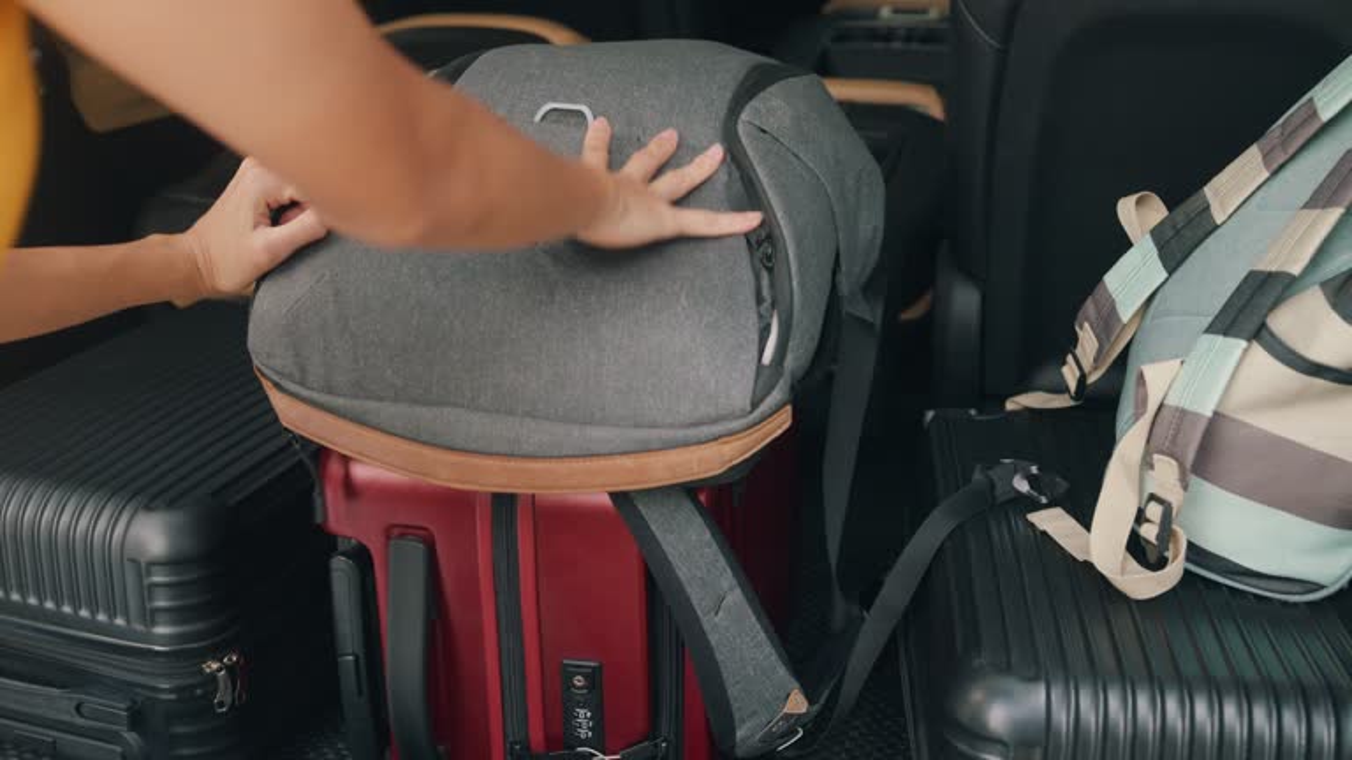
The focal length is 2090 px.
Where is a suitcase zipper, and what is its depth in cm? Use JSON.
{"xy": [511, 625], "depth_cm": 152.6}
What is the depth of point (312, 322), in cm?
141.6
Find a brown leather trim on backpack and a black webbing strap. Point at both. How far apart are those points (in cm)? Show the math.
Brown leather trim on backpack: at (523, 468), depth ~ 138.1 cm
Black webbing strap: at (844, 447), depth ~ 161.1 cm
Offset in the image plane ~ 23.0 cm
Depth offset = 161.1 - 138.1 = 23.0 cm
Total distance = sqrt(offset in the image plane**2 + depth offset**2) = sqrt(23.0**2 + 23.0**2) = 32.5 cm
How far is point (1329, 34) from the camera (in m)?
1.531
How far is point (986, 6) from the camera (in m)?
1.575
